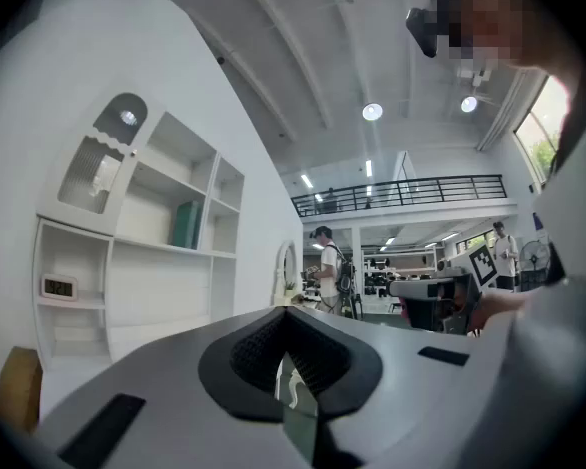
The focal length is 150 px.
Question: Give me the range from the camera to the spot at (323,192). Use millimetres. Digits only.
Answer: 4971

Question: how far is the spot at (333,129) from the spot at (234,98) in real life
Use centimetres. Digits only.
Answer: 400.0

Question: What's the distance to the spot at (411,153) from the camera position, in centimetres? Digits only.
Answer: 422.9

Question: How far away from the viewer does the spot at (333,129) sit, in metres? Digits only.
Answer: 4.268

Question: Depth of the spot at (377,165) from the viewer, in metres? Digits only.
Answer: 4.906

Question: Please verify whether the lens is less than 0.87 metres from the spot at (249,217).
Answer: nope

